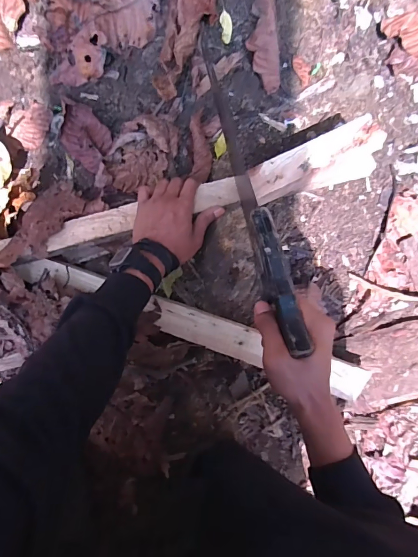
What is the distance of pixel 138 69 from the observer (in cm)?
63.7

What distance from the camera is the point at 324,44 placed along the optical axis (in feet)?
2.135

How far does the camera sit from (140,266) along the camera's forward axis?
0.463m

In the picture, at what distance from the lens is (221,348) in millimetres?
596

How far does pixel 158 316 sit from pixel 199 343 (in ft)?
0.262

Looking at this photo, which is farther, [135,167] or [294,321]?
[135,167]

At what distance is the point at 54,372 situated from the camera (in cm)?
32.7

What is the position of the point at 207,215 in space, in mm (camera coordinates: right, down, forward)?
(-2, -94, 539)

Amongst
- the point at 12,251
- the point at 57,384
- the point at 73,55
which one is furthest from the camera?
the point at 73,55

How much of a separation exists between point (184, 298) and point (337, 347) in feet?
0.934

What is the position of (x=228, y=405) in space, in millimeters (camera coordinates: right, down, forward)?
(32, 215, 612)

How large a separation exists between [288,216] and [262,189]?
0.127 m

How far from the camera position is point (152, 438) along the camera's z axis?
59.7cm

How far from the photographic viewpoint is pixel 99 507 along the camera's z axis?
581mm

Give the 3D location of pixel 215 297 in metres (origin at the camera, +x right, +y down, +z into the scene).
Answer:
(0.011, 0.031, 0.594)

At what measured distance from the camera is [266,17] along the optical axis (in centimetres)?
60.1

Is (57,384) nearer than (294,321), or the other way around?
(57,384)

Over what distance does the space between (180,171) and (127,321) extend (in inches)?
12.54

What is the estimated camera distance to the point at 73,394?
0.332m

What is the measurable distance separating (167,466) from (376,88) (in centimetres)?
77.5

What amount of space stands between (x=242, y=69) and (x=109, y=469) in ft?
2.373

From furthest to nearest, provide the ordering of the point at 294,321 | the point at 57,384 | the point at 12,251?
1. the point at 12,251
2. the point at 294,321
3. the point at 57,384
